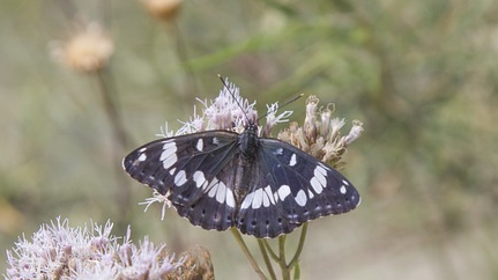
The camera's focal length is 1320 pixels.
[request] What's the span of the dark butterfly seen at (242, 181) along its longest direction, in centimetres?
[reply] It measures roughly 4.9 centimetres.
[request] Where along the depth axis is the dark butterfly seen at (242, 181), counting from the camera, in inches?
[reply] Around 10.7 inches.
